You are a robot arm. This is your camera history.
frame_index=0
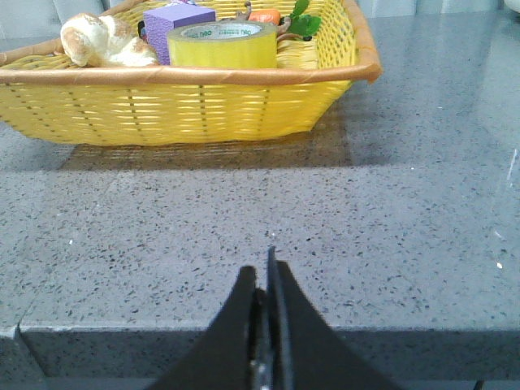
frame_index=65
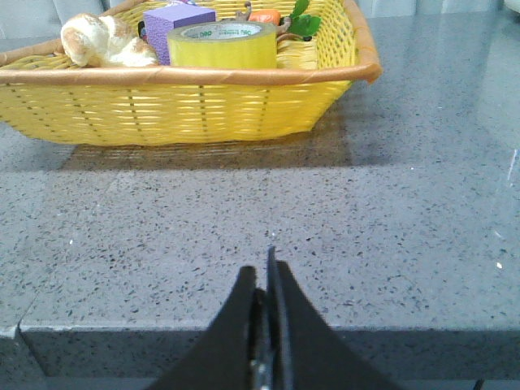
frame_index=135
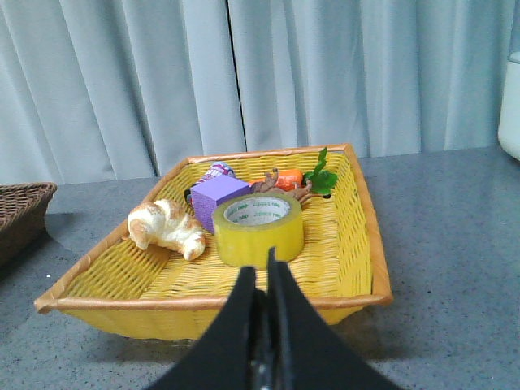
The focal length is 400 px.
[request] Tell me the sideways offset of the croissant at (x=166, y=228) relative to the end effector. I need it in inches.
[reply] left by 4.5 inches
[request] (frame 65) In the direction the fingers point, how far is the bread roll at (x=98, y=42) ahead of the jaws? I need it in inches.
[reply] roughly 12.4 inches
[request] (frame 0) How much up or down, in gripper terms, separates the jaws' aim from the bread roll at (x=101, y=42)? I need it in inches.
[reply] up by 2.5 inches
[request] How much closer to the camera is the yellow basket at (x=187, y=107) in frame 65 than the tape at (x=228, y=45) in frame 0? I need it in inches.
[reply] 3.9 inches
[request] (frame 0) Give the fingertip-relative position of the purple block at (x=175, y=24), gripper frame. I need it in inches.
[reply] left by 3.6 inches, then up by 3.2 inches, then forward by 14.3 inches
